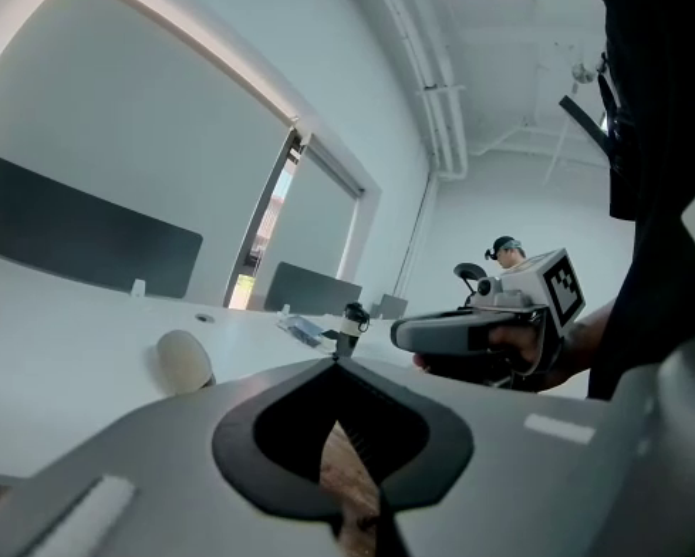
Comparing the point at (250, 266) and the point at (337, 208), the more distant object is the point at (337, 208).
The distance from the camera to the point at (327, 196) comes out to 1.4 meters.
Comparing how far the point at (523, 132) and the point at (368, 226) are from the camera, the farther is the point at (523, 132).
